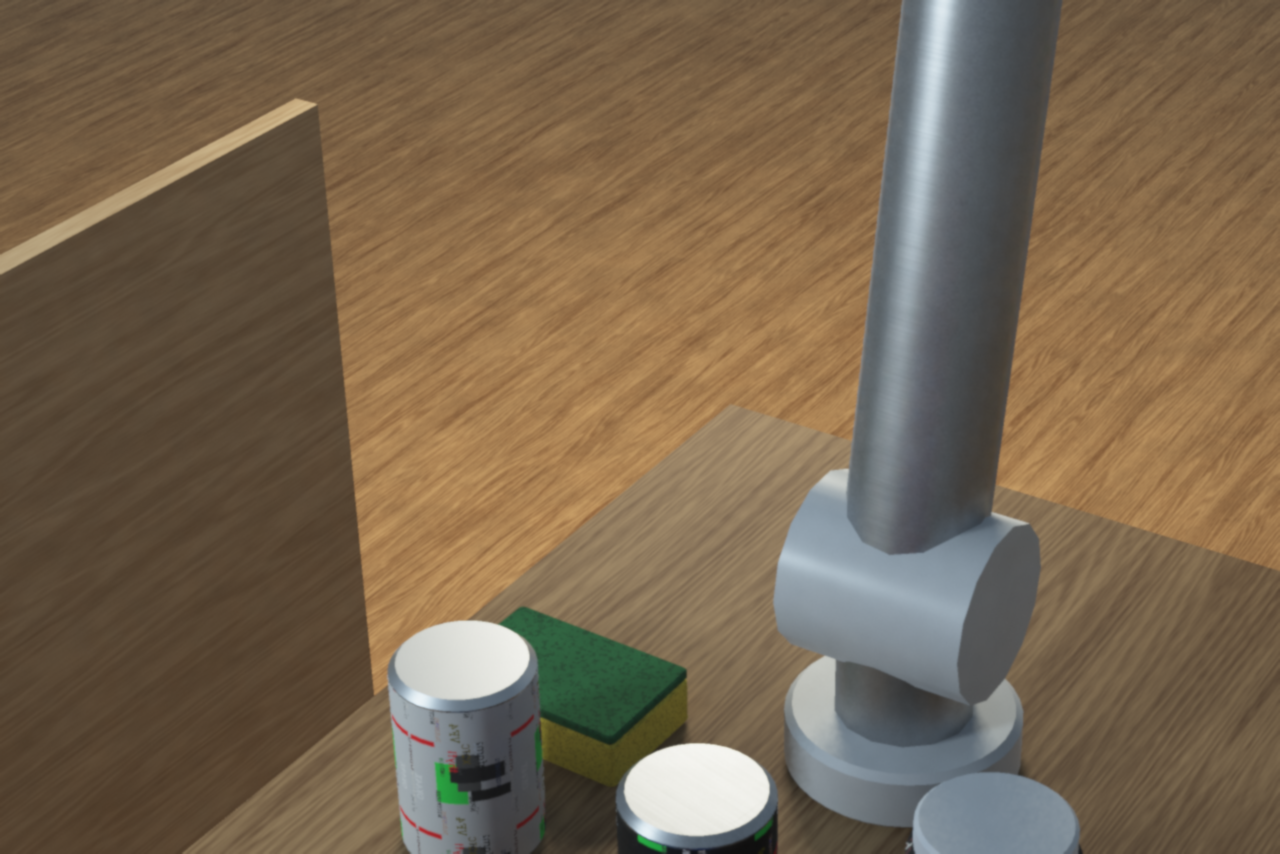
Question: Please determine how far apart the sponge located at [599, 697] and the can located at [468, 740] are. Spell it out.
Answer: thirteen centimetres

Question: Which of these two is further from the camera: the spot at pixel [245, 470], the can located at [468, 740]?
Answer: the spot at pixel [245, 470]

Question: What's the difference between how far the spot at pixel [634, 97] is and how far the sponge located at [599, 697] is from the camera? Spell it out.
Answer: two hundred seventy-nine centimetres

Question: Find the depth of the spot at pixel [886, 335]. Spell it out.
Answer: one hundred twenty-one centimetres

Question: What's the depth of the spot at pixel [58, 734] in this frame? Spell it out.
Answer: one hundred seventy-two centimetres

